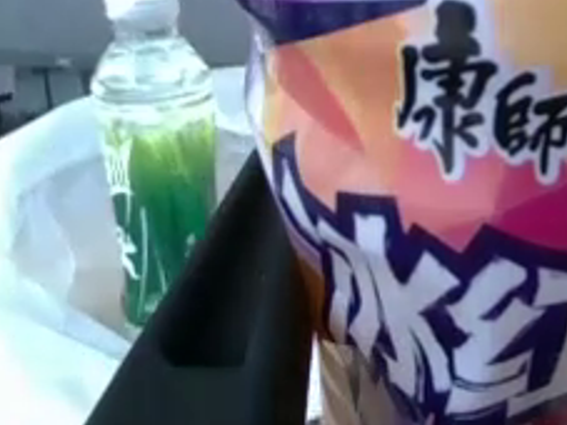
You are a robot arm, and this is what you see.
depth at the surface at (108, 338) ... 496 mm.
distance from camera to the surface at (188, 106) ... 457 mm.
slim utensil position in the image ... Not in view.
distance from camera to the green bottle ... 460 mm.
